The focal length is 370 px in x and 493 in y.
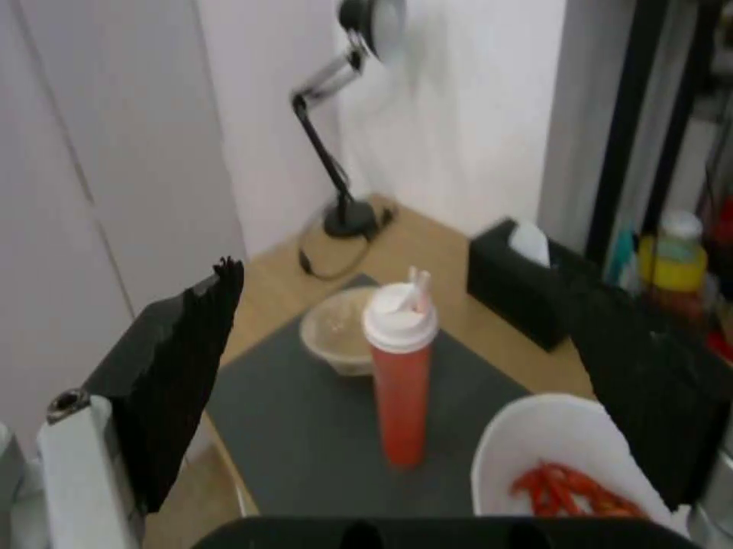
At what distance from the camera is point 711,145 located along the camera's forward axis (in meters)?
1.437

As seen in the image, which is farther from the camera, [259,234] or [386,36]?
[259,234]

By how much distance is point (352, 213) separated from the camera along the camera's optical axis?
1029 mm

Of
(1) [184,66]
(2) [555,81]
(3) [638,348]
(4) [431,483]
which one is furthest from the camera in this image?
(1) [184,66]

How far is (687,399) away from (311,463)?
0.516m

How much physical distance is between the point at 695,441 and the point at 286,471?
523 mm

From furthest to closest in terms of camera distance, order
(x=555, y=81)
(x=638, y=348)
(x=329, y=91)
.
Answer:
(x=329, y=91), (x=555, y=81), (x=638, y=348)

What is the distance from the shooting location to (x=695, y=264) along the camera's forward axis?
0.803 meters

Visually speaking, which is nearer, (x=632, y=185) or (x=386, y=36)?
(x=386, y=36)

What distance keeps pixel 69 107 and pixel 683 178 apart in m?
2.075

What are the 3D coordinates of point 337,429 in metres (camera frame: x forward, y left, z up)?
(0.570, 0.047, -0.180)

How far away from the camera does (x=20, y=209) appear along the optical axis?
90.9 cm

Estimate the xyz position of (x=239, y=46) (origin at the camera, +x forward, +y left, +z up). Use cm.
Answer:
(110.3, 38.3, 51.3)

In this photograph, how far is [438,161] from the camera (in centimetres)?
97.7

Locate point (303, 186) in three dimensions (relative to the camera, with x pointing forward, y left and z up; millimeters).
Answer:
(1371, 236, 244)

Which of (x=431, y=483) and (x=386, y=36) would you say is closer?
(x=431, y=483)

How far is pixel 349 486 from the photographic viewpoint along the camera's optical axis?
0.506 m

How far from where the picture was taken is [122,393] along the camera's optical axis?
0.225 ft

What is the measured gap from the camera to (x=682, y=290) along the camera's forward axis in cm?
81.0

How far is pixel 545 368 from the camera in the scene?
2.071 ft

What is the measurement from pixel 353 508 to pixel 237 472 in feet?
0.575

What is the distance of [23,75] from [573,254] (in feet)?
4.021

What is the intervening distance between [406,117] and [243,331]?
0.613m
